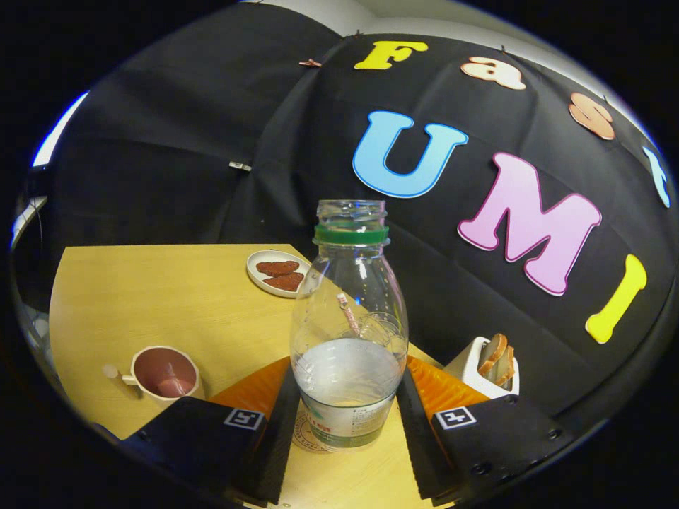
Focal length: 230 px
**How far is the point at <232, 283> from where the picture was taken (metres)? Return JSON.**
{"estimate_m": 0.54}

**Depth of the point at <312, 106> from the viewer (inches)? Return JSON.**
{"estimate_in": 31}

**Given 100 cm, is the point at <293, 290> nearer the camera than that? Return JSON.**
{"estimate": true}

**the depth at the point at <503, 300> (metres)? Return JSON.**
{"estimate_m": 0.43}

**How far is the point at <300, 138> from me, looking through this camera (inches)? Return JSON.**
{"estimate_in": 32}

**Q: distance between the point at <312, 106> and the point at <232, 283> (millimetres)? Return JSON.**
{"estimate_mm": 851}

